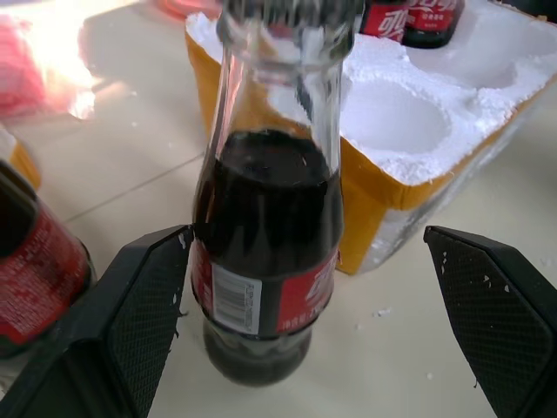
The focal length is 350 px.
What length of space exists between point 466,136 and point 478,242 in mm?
94

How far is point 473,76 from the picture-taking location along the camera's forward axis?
0.796 feet

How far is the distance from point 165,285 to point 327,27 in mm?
68

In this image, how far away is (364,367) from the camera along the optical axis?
182mm

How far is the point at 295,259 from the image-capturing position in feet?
0.33

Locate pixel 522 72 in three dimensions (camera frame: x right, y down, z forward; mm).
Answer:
(145, -82, 200)

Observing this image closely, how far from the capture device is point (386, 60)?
198 mm

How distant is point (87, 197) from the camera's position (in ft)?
0.80

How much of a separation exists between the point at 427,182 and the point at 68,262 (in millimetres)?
137

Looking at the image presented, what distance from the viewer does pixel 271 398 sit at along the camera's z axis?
0.17 m

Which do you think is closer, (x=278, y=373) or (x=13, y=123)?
(x=278, y=373)

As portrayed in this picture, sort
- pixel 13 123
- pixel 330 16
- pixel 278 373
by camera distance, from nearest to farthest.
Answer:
pixel 330 16, pixel 278 373, pixel 13 123

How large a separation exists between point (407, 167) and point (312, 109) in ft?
0.22

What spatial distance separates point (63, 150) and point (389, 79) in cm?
24.5

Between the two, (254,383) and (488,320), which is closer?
(488,320)

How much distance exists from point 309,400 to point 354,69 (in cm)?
17.7

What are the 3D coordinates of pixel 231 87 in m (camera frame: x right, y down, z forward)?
(-0.012, -0.031, 0.087)

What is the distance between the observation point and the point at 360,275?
0.22 m

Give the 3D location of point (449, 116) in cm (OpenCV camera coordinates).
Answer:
(8.3, -4.6, 16.6)

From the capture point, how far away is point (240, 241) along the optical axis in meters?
0.10

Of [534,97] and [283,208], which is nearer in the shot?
[283,208]

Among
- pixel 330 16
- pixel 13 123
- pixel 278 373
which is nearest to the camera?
pixel 330 16

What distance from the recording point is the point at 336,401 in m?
0.17
